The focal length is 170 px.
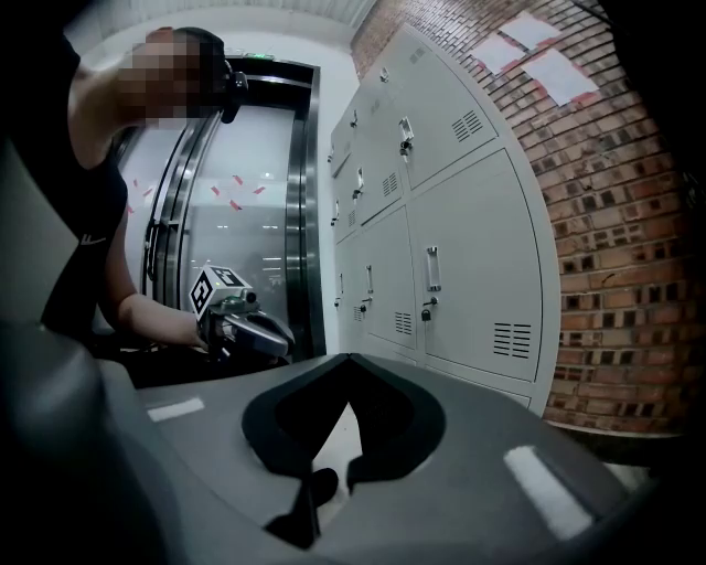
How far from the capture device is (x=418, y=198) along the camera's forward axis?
0.42 meters

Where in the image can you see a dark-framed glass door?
[298, 209]

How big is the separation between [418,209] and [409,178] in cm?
11.0

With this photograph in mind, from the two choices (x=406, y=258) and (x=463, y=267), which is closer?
(x=463, y=267)

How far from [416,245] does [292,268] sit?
0.72 meters

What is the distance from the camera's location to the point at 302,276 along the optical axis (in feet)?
3.12

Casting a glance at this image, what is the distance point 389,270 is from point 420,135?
43.5 cm

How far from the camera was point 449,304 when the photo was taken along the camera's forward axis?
349 mm

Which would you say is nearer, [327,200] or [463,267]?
[463,267]

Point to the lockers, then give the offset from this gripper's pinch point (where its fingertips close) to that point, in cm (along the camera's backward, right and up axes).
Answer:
(464,264), offset (-20.8, 24.3, 8.3)

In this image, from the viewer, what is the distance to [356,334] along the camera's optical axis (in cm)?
75.4

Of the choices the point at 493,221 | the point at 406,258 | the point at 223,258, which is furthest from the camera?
the point at 223,258

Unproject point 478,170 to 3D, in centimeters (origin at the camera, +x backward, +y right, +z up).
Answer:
(-26.4, 26.1, 22.6)

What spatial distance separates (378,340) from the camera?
1.990 ft

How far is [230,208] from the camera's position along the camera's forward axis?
0.81 m

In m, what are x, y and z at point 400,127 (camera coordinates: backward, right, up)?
(-0.439, 0.161, 0.513)

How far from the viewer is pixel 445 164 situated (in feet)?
1.09

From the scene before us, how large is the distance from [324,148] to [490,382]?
4.767 feet

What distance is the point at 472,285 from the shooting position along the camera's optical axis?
0.30 meters
